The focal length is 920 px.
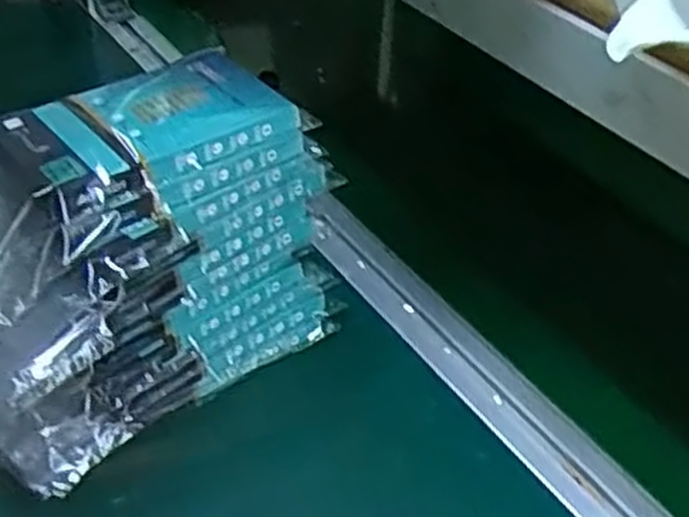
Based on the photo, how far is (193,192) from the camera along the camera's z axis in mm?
437

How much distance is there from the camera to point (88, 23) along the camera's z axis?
851 millimetres

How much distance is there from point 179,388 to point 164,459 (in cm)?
4.9

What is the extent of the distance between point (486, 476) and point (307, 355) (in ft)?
0.395

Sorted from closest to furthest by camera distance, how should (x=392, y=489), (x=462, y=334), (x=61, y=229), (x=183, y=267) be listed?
(x=61, y=229) < (x=183, y=267) < (x=392, y=489) < (x=462, y=334)

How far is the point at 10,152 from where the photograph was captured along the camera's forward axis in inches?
17.17

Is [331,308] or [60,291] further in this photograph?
[331,308]

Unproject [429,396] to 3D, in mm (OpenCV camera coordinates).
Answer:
(47, 77, 514)

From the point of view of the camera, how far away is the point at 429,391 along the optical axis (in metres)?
0.515

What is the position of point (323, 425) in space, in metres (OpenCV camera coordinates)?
(-0.012, 0.092, 0.512)

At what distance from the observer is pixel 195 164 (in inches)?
17.20

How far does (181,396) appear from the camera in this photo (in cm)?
48.4

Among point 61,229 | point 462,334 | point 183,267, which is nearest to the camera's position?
point 61,229

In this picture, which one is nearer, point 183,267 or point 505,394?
point 183,267

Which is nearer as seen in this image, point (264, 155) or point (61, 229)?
point (61, 229)

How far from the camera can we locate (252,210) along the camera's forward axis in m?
0.471

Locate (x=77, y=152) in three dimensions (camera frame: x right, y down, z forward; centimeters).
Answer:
(-12.4, -4.9, 42.5)

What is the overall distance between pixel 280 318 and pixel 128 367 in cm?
10.3

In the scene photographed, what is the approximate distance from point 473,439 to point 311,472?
0.090 m

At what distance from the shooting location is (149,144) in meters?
0.438

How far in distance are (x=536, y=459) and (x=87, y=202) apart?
0.882 ft

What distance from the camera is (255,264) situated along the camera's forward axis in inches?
19.39
